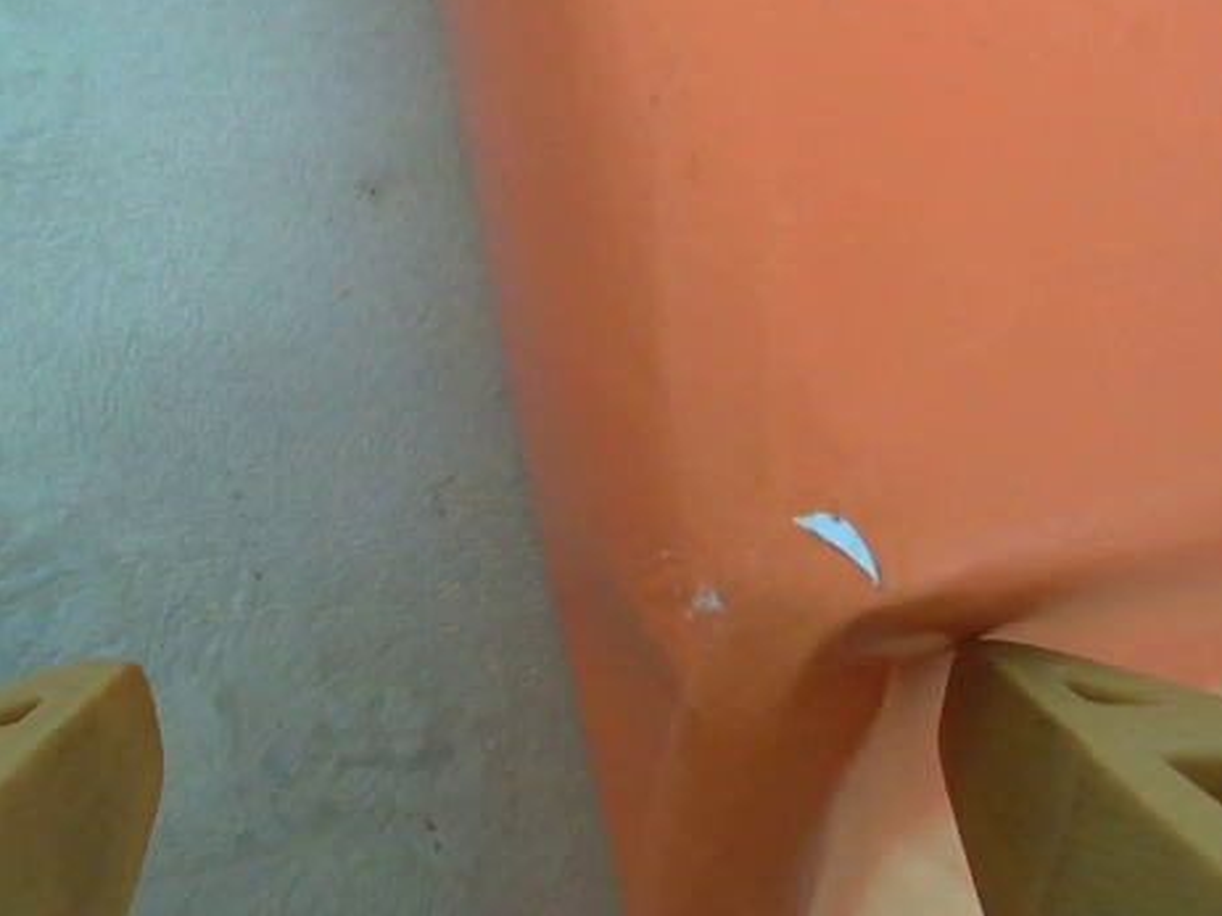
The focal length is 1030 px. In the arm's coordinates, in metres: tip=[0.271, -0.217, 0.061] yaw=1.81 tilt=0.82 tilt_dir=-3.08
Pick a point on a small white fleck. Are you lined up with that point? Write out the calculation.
Small white fleck: pixel (827, 526)
Where the gripper would land if it went straight down: (477, 695)
Offset right in the picture ≈ 0.019 m
Offset up in the picture ≈ 0.013 m
Picture right, in the arm's axes = (cos(yaw), sin(yaw)) = (cos(1.81), sin(1.81)) = (-0.237, 0.972)
Picture up, in the arm's axes = (-sin(yaw), cos(yaw)) = (-0.972, -0.237)
Move = offset right × picture right + offset up × picture up = 0.019 × (-0.237, 0.972) + 0.013 × (-0.972, -0.237) = (-0.017, 0.015) m
Goal = tip + move = (0.271, -0.217) + (-0.017, 0.015) = (0.254, -0.202) m
Length of the move = √((-0.017)² + 0.015²) = 0.023 m
Lined up (within 0.02 m)? 0.023 ≥ 0.02, so no
